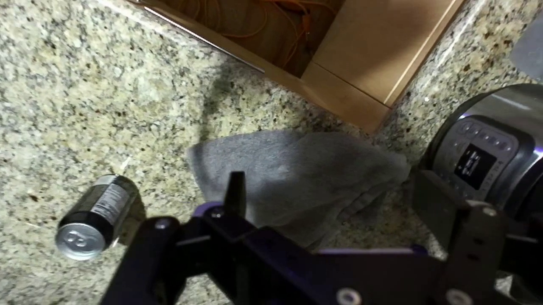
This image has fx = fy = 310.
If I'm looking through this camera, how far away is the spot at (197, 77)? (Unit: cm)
43.0 cm
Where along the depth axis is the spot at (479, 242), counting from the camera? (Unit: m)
0.091 m
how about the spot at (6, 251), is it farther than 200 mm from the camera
Yes
